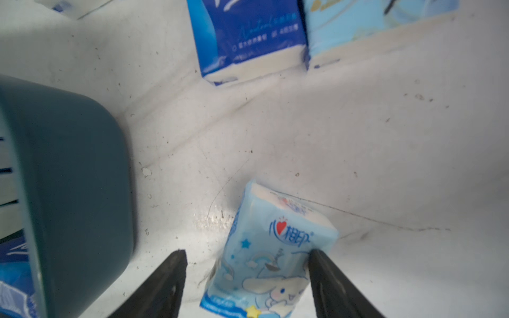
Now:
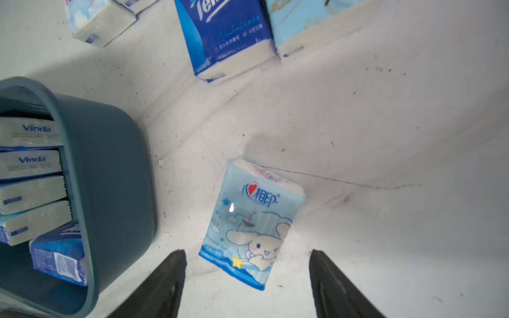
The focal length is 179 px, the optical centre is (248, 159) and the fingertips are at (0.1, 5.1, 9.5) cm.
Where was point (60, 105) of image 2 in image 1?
[4, 93]
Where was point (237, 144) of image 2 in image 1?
[243, 160]
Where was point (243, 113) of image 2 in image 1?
[253, 126]
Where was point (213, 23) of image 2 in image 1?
[232, 12]
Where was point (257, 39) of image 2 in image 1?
[289, 44]
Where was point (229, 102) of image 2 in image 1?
[238, 111]
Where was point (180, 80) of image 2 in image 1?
[177, 76]
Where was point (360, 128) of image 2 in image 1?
[388, 161]
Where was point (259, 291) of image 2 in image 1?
out of view
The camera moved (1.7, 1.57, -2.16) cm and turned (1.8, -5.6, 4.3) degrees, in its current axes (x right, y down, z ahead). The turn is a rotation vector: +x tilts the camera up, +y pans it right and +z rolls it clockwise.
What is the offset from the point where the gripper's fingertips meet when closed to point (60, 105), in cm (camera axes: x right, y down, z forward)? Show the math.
In image 1: (4, 93)
Lens distortion: small
With the camera's turn undone = (4, 93) rotated by (-1.8, 5.6, -4.3) degrees = (47, 122)
Disparity in y = 122 - 105 = 17 px
Pixels from centre = 122 - 159 = -37 px
Depth = (focal length · move down - pixels from centre · move ahead) / disparity = (179 · 1.57 - (-37) · (-2.16)) / 17 = (281.03 - 79.92) / 17 = 201.11 / 17 = 11.8 cm
Right of the camera ≈ -12.5 cm
Down from the camera ≈ -3.4 cm
From the fingertips = (right, down, depth) - fingertips = (-12.5, -3.4, 11.8) - (0.1, 5.1, 9.5) = (-12.6, -8.5, 2.3) cm
Would closing now pinch that exact spot? no
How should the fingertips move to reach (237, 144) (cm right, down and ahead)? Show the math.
In image 1: (243, 160)
Lens distortion: small
With the camera's turn undone = (243, 160) rotated by (-1.8, 5.6, -4.3) degrees = (261, 165)
Disparity in x = 261 - 237 = 24 px
Pixels from centre = 261 - 248 = 13 px
Depth = (focal length · move right - pixels from centre · move ahead) / disparity = (179 · 1.7 - 13 · (-2.16)) / 24 = (304.3 - (-28.08)) / 24 = 332.38 / 24 = 13.8 cm
Right of the camera = (x - centre x) · depth / focal length = (237 - 248) · 13.8 / 179 = -0.8 cm
Down from the camera = (y - centre y) · depth / focal length = (144 - 159) · 13.8 / 179 = -1.2 cm
From the fingertips = (right, down, depth) - fingertips = (-0.8, -1.2, 13.8) - (0.1, 5.1, 9.5) = (-0.9, -6.3, 4.3) cm
Would closing now pinch that exact spot? no
